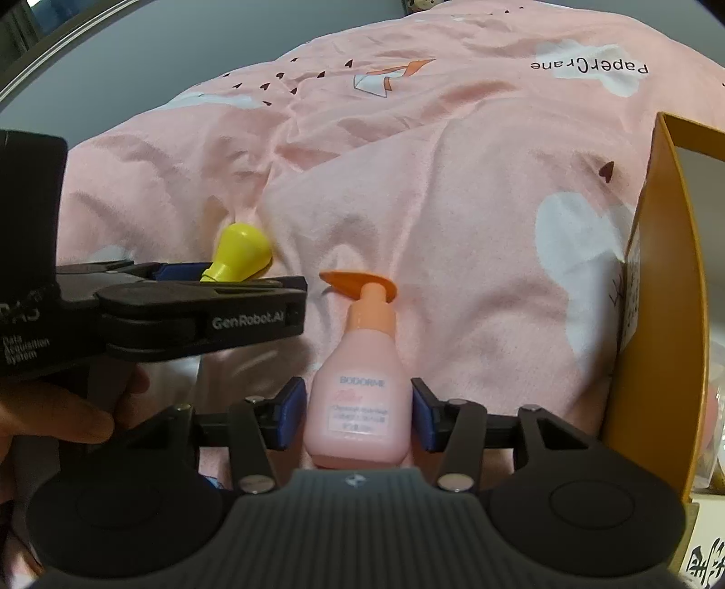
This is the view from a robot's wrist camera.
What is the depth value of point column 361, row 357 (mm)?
126 millimeters

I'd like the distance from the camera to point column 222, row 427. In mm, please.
84 millimeters

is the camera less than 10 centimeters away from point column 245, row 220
No

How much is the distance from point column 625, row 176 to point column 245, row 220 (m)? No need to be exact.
0.28 meters

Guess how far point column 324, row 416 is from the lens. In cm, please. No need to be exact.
11 centimeters

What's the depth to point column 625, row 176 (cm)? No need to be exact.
16 centimeters

